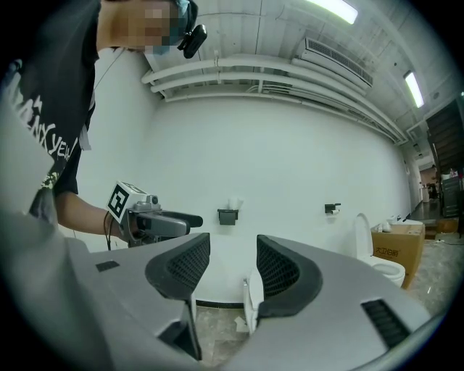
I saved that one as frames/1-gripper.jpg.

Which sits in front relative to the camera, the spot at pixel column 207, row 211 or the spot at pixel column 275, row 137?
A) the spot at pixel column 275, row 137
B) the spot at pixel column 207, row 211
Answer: B)
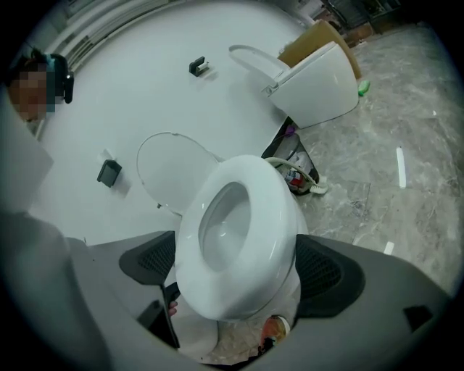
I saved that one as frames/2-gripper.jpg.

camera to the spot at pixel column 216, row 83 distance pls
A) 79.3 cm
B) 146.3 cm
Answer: A)
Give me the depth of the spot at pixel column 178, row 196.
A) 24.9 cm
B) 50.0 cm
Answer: B)
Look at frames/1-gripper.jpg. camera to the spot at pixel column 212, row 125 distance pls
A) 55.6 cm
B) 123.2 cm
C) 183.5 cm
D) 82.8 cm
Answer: B)
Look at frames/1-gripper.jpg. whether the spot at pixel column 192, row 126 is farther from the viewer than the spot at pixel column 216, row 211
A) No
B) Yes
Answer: B)
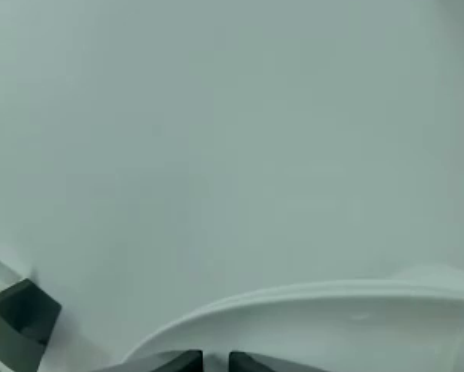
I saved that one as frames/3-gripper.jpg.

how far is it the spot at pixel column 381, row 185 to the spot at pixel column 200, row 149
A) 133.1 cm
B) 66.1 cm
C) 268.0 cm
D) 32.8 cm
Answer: D)
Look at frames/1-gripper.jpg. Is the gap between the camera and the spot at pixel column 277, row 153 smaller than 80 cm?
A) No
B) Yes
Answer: A)
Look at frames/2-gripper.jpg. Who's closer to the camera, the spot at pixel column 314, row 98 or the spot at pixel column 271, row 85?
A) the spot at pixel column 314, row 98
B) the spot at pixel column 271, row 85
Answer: A)
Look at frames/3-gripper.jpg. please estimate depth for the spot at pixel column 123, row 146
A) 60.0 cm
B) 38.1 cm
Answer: B)
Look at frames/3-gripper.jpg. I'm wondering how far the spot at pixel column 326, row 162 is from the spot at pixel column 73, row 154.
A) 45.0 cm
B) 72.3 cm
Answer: A)
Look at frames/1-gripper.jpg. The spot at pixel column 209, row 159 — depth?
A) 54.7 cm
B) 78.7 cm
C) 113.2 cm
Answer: C)
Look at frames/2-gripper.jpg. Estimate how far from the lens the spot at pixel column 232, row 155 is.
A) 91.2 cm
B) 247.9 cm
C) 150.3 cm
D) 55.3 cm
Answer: A)
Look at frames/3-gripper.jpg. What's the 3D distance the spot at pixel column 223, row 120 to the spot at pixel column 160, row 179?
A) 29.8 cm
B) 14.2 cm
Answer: B)
